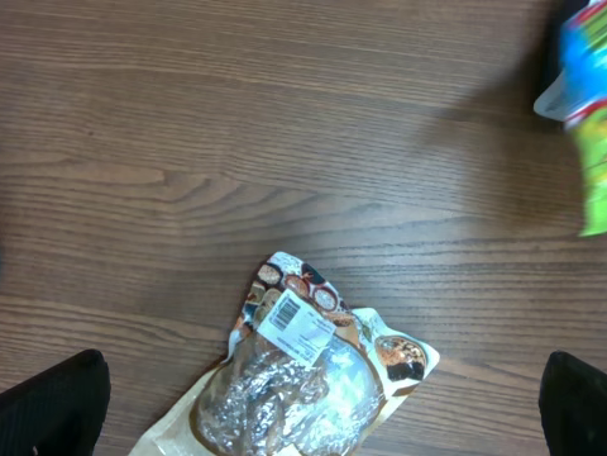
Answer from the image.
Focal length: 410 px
Prompt: distance gripper fingertips→the snack pouch at (x=319, y=373)? Give it in centimeters. Tell me briefly.
Response: Around 21.8 cm to the snack pouch at (x=319, y=373).

Prompt: How far would my fingertips travel in a straight line to get to the white barcode sticker at (x=294, y=328)? Give it in centimeters. Tell me briefly.
Response: 21.6 cm in a straight line.

